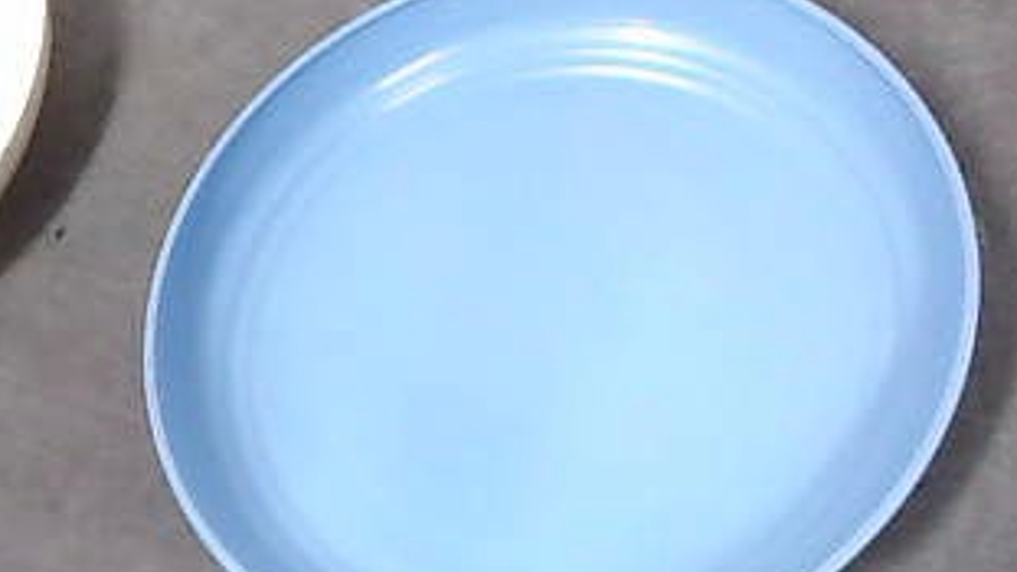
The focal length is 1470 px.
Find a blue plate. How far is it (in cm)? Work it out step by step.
Location: (560, 315)
Endpoints: (185, 508), (939, 131)
Size in the image = sqrt((939 - 185)**2 + (508 - 131)**2) = 843 px
Real size ~ 19.9 cm
Distance from the camera = focal length * real size / size in the image = 1470 * 19.9 / 843 = 34.7 cm
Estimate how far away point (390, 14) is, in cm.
39.9
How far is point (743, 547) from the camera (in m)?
0.337
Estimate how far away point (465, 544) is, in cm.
35.9
